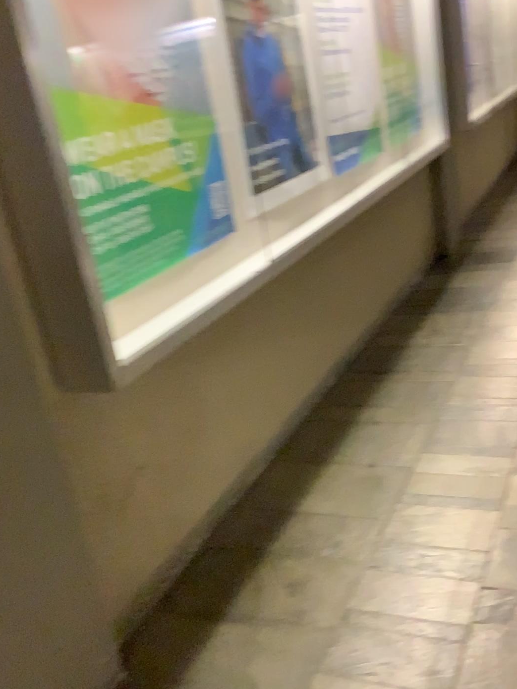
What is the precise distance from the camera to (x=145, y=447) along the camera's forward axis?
2.23 meters

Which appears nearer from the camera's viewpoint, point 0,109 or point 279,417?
point 0,109

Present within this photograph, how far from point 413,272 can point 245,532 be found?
8.91 ft

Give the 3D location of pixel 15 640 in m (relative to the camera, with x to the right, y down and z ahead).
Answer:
(-0.51, 0.63, 1.64)

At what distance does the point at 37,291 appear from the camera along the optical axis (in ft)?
6.06

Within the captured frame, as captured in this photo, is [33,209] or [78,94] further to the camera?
[78,94]

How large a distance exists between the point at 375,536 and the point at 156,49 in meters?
1.57

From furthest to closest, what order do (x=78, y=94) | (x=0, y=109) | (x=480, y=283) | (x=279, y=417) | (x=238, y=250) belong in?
(x=480, y=283), (x=279, y=417), (x=238, y=250), (x=78, y=94), (x=0, y=109)

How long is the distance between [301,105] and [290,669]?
2.19 metres

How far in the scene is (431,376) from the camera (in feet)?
11.6

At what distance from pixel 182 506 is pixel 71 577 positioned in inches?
25.0

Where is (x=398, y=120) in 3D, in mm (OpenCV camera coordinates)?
(777, -1244, 4434)

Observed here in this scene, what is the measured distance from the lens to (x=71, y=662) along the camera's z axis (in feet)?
5.90

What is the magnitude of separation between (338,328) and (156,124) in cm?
170

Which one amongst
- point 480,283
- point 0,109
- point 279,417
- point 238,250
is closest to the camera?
point 0,109

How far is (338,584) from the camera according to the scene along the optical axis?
7.27 feet

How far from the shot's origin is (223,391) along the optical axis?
2.68 metres

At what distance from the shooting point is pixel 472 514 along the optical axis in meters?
2.44

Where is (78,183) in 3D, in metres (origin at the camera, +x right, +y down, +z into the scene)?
(-0.42, -0.37, 1.85)

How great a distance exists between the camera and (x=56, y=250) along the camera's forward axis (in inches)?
71.2

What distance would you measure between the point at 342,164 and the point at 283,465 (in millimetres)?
1510

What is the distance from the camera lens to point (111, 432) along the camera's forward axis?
2.09m
